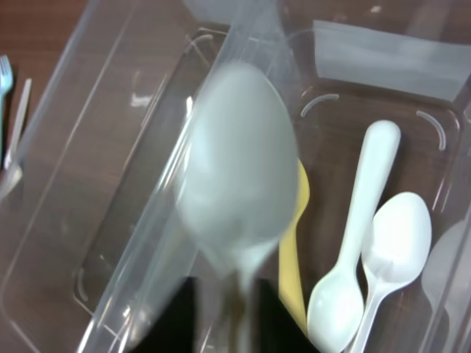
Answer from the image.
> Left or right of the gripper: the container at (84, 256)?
Left, I think.
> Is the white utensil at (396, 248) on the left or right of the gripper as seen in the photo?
For the white utensil at (396, 248), it's right.
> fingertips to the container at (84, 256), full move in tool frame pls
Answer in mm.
Measured from the fingertips in the gripper frame, the container at (84, 256) lies 141 mm left, 131 mm down and 178 mm forward.
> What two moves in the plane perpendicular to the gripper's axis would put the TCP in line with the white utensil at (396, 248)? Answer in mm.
To center the white utensil at (396, 248) on the tool axis, the gripper moves 103 mm right and 50 mm down.
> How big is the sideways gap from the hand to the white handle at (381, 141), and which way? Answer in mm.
104 mm right to line up with the white handle at (381, 141).
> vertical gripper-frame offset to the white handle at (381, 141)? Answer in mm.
Roughly 3 mm up.
